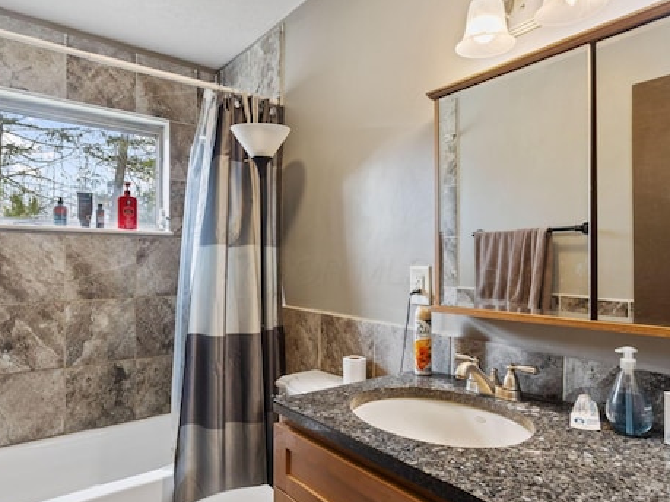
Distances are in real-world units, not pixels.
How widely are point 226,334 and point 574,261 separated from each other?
4.48 feet

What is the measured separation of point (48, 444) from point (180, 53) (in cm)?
222

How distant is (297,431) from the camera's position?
1.02 m

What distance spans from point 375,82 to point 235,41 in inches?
45.8

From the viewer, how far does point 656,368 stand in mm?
918

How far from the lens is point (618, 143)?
3.23 ft

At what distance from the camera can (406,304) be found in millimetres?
1508

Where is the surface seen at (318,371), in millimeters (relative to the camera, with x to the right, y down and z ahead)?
(-69, 514, 1838)

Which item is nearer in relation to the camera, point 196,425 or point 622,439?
point 622,439

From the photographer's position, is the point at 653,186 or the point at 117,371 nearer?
the point at 653,186

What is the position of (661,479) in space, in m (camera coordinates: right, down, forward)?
(0.50, 0.35, 0.66)

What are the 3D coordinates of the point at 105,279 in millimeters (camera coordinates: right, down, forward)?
(-1233, 156, 2348)

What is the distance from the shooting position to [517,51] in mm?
1246

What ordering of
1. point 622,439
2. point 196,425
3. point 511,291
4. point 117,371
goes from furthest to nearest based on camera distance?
point 117,371 → point 196,425 → point 511,291 → point 622,439

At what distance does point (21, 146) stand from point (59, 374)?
1174mm

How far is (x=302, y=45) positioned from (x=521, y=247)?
1.49 m

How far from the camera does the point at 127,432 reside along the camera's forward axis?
234 centimetres

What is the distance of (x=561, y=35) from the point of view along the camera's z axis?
1.15 metres

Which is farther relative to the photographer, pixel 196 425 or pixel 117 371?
pixel 117 371

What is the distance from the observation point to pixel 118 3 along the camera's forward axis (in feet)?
6.93

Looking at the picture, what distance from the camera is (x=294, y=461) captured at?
1015 mm

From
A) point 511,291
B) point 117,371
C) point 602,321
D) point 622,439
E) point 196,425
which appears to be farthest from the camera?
point 117,371

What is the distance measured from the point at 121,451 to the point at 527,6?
104 inches
